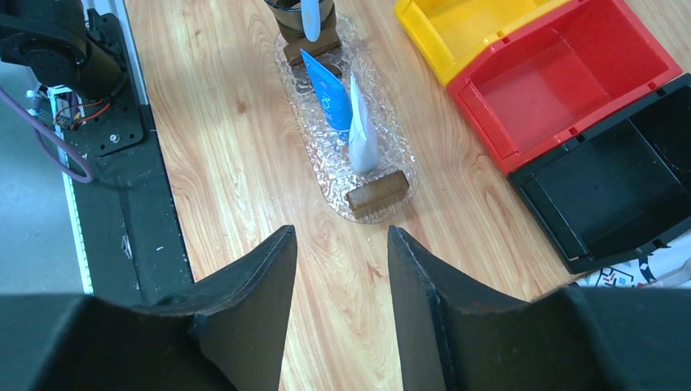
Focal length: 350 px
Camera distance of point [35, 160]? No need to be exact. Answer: Approximately 451 millimeters.
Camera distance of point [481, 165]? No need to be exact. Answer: Approximately 409 millimeters.
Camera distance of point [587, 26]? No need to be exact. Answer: Approximately 389 millimeters.
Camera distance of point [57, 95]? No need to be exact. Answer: Approximately 466 millimeters.
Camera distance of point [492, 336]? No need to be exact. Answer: Approximately 47 millimeters.
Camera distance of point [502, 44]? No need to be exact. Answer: Approximately 351 millimeters.
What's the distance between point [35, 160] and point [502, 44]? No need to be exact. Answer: Approximately 580 millimeters.
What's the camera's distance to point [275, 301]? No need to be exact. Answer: Approximately 106 millimeters.
